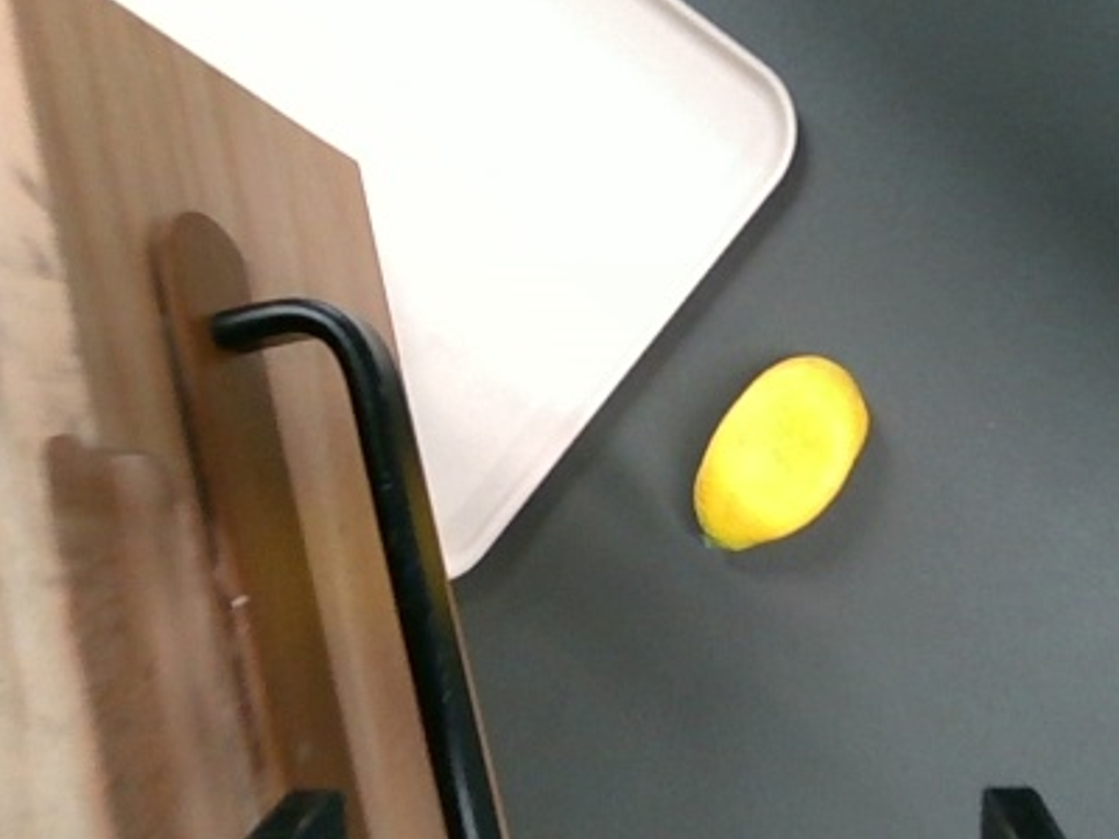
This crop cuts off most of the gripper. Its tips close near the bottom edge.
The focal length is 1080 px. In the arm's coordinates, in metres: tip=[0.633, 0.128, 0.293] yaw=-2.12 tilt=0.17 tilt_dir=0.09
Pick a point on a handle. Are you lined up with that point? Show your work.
Handle: at (412, 636)
Going straight down, the gripper lands at: (779, 568)
Gap right in the picture ≈ -0.051 m
Gap up in the picture ≈ 0.018 m (as if seen from straight overhead; perspective puts the point's pixel below the landing spot)
Picture right, in the arm's axes = (cos(yaw), sin(yaw)) = (cos(-2.12), sin(-2.12)) = (-0.522, -0.853)
Picture up, in the arm's axes = (-sin(yaw), cos(yaw)) = (0.853, -0.522)
Move = gap right × picture right + gap up × picture up = -0.051 × (-0.522, -0.853) + 0.018 × (0.853, -0.522) = (0.042, 0.034) m
New position = tip + move = (0.633, 0.128) + (0.042, 0.034) = (0.675, 0.162) m
Length of the move = √(0.042² + 0.034²) = 0.054 m
Lined up (within 0.02 m)? 0.054 ≥ 0.02, so no
